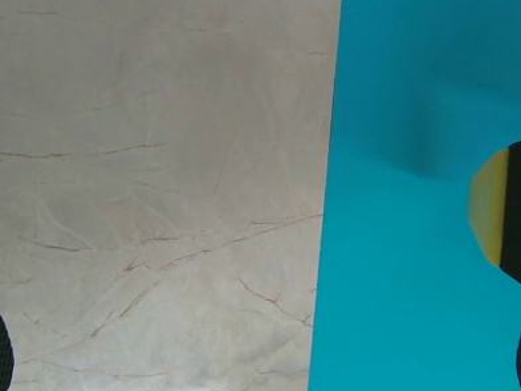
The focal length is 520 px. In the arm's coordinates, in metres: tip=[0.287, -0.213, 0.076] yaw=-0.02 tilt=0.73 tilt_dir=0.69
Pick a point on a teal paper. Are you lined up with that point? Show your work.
Teal paper: at (460, 62)
Spot straight below the gripper: (140, 274)
Error right in the image ≈ 0.133 m
Error up in the image ≈ 0.067 m
Image right, in the arm's axes = (cos(yaw), sin(yaw)) = (cos(-0.02), sin(-0.02)) = (1.000, -0.020)
Image up, in the arm's axes = (-sin(yaw), cos(yaw)) = (0.020, 1.000)
Move = error right * image right + error up * image up = 0.133 * (1.000, -0.020) + 0.067 * (0.020, 1.000) = (0.134, 0.064) m
New position = tip + move = (0.287, -0.213) + (0.134, 0.064) = (0.421, -0.149) m
Distance to move = sqrt(0.134^2 + 0.064^2) = 0.148 m
Lined up (within 0.02 m)? 0.148 >= 0.02, so no
